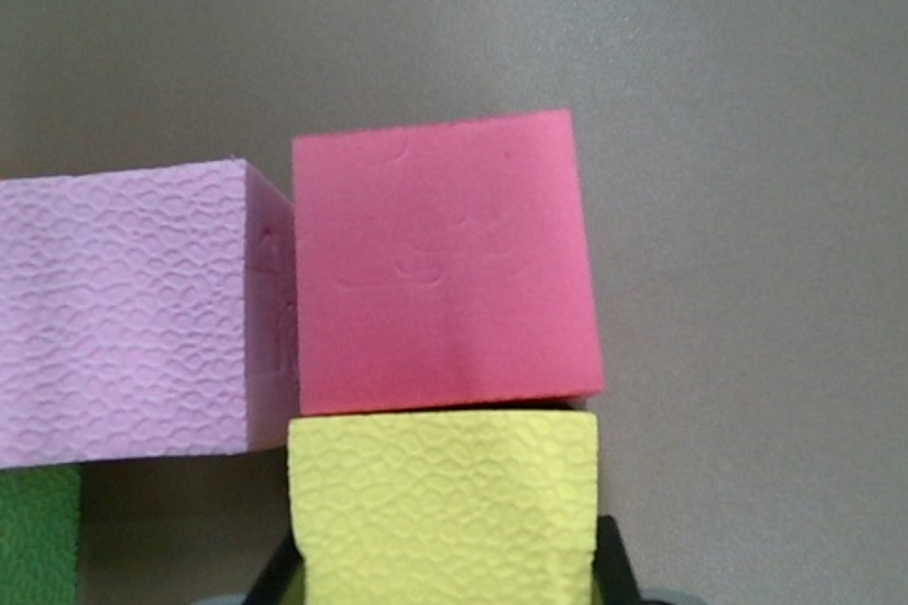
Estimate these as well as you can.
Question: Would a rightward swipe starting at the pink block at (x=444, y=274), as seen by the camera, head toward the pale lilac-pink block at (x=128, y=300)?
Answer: No.

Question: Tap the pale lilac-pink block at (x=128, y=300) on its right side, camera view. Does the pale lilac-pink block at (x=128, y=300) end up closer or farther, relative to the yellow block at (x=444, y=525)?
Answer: Farther.

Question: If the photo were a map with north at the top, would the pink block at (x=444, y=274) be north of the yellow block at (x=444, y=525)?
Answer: Yes.

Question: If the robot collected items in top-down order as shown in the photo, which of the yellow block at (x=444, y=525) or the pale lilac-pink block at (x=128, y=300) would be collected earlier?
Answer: The pale lilac-pink block.

